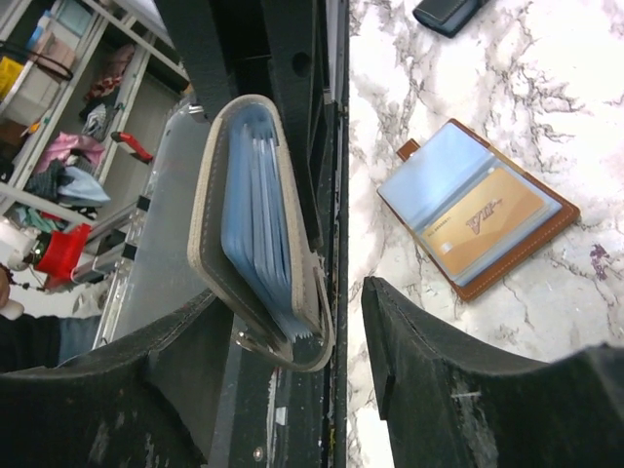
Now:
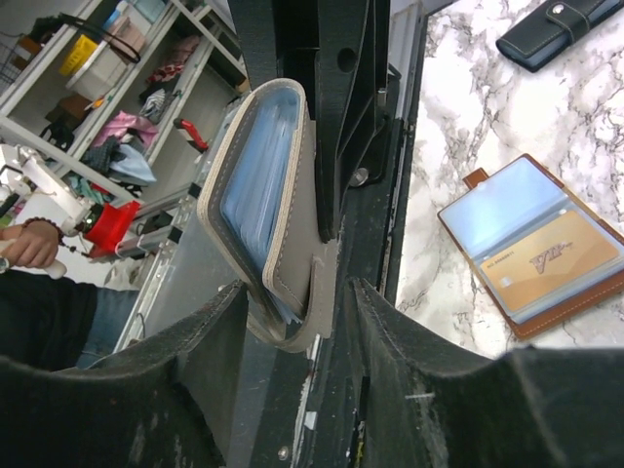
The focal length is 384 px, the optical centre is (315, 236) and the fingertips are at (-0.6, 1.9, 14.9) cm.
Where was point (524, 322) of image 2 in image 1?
[467, 284]
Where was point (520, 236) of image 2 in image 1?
[454, 200]
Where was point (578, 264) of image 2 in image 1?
[509, 219]
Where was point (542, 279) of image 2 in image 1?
[479, 239]
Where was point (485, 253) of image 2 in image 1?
[424, 222]
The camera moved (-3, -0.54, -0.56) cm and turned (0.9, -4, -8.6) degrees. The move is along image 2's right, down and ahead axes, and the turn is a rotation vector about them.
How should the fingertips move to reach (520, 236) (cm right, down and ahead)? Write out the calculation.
In image 1: (454, 200)
Lens distortion: small
With the camera's turn undone = (454, 200) rotated by (-0.9, 4, 8.6) degrees = (488, 229)
Parallax in x = 488 - 520 = -32 px
Pixels from centre = 488 - 315 = 173 px
Depth = (focal length × move right - pixels from centre × move ahead) / parallax = (384 × (-3) - 173 × (-0.56)) / (-32) = (-1152 - (-96.88)) / (-32) = -1055.12 / (-32) = 33.0 cm
Right of the camera ≈ 17.8 cm
Down from the camera ≈ 0.0 cm
Offset = (right, down, depth) - fingertips = (17.8, 0.0, 33.0) - (-0.6, 1.9, 14.9) = (18.4, -1.9, 18.1) cm
Would the fingertips close on that exact spot? no
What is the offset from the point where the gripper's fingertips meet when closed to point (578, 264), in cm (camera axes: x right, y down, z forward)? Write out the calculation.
In image 1: (509, 219)
Lens distortion: small, but there's too little parallax to triangulate reliably
Depth ≈ 28.5 cm
Right of the camera ≈ 19.9 cm
Down from the camera ≈ 2.1 cm
Offset = (right, down, depth) - fingertips = (19.9, 2.1, 28.5) - (-0.6, 1.9, 14.9) = (20.5, 0.2, 13.6) cm
Would the fingertips close on that exact spot? no
